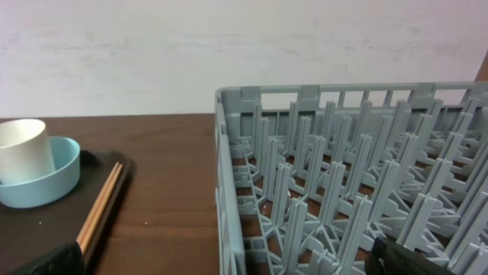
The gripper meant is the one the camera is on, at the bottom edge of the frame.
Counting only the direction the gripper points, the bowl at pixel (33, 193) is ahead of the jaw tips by 223 mm.
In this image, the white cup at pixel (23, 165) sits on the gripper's left.
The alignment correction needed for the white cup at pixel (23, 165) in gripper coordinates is 231 mm to the left and 75 mm down.
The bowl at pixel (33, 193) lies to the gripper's left.
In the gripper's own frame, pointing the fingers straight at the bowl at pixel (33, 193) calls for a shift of 225 mm to the left and 108 mm down.
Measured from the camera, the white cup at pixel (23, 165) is 335 mm away.
